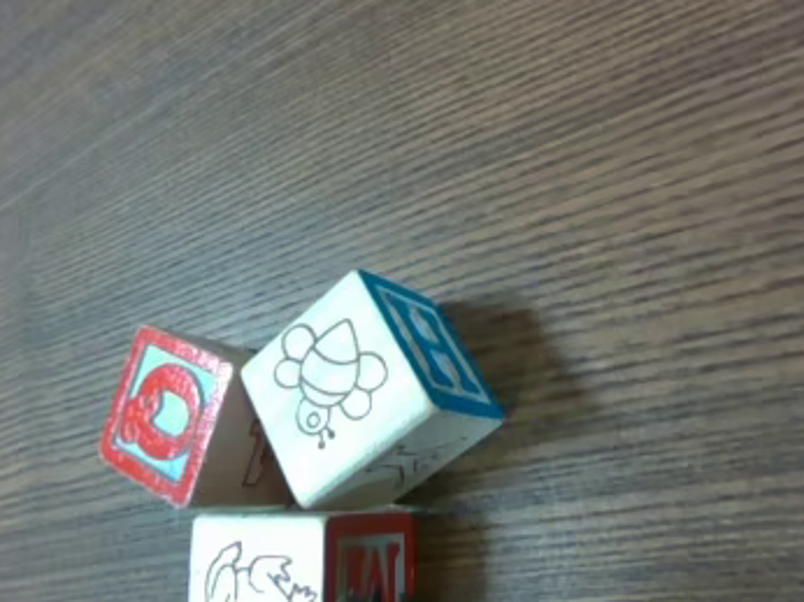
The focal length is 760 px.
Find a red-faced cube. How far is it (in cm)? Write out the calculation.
Position in the image: (182, 438)
Edge pixels: (186, 505), (225, 347)
Size in pixels = √((225 - 186)² + (505 - 347)²) = 163 px
Physical size ≈ 3.0 cm
Depth = focal length · physical size / size in pixels = 760 · 3.0 / 163 = 14.0 cm
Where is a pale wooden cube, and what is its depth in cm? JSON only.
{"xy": [372, 398], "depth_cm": 12.2}
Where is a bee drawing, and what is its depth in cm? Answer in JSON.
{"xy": [326, 368], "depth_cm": 12.8}
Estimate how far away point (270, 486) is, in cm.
15.6
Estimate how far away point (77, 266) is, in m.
0.220
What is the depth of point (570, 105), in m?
0.145
